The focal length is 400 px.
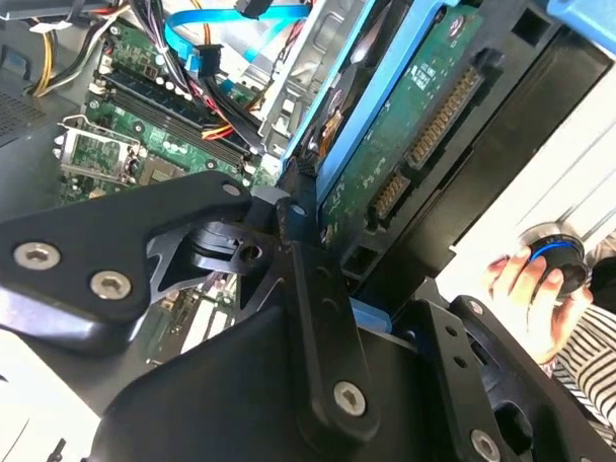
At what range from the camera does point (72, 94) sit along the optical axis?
374mm

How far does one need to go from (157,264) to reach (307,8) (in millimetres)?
219

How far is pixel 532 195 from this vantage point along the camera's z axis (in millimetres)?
419

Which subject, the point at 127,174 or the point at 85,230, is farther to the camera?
the point at 127,174

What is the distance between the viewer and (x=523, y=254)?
42.3 cm

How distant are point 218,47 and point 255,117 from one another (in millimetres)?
117

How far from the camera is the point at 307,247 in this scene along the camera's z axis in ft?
0.318

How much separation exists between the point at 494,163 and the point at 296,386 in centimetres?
7.1

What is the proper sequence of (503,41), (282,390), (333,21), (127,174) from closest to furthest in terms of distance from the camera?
1. (282,390)
2. (503,41)
3. (333,21)
4. (127,174)

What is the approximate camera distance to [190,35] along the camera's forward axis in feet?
1.128

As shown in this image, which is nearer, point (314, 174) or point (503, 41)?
point (503, 41)

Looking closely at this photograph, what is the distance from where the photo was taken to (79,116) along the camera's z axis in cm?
35.5

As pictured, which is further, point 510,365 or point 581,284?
point 581,284

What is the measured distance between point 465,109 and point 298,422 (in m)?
0.077

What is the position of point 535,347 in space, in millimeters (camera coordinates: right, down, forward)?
(250, 128, 439)

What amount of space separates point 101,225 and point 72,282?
16 millimetres

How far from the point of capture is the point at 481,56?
9.0 centimetres

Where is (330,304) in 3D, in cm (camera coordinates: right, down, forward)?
(0.5, 1.5, 8.2)

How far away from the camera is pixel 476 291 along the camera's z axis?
0.486 metres

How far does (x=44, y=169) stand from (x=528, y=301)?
1.605 feet

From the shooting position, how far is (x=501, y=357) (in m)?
0.103

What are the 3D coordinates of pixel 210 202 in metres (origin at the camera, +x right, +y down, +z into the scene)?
(-0.024, -0.007, 0.098)

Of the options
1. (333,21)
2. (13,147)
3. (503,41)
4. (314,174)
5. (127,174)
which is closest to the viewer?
(503,41)
